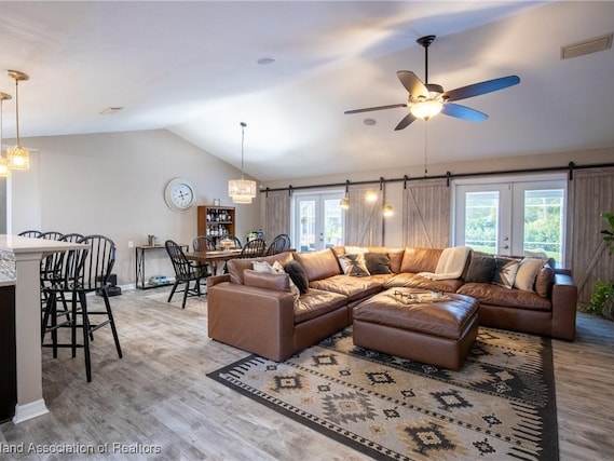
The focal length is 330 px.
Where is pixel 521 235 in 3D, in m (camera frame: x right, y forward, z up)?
(3.59, 5.51, -0.09)

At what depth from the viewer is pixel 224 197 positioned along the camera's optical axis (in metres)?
8.03

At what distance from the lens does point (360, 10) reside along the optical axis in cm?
247

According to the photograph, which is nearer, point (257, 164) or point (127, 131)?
point (127, 131)

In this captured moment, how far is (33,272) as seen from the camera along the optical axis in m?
2.31

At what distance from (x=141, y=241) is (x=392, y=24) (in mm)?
5800

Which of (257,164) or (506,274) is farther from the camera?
(257,164)

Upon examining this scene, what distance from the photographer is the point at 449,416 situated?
228 cm

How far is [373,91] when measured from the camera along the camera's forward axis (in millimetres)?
4430

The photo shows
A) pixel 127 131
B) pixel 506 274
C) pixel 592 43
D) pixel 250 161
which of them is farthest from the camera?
pixel 250 161

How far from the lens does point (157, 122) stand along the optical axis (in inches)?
229

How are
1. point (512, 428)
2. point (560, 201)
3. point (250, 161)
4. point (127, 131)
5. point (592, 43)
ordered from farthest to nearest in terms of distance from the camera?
1. point (250, 161)
2. point (127, 131)
3. point (560, 201)
4. point (592, 43)
5. point (512, 428)

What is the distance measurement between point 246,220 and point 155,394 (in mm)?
6244

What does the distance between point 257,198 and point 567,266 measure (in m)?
6.75

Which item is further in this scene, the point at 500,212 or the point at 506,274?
the point at 500,212

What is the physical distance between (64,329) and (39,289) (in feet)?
7.34

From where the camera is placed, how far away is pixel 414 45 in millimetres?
3376

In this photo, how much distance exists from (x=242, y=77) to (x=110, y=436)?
11.3 feet

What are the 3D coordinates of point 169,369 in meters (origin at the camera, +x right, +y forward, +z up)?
(-1.23, 2.99, -1.25)

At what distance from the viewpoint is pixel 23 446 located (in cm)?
196

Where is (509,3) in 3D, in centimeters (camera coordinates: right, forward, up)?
(162, 264, 181)

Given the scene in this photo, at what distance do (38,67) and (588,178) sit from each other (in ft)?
22.1

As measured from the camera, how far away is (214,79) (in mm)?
3645
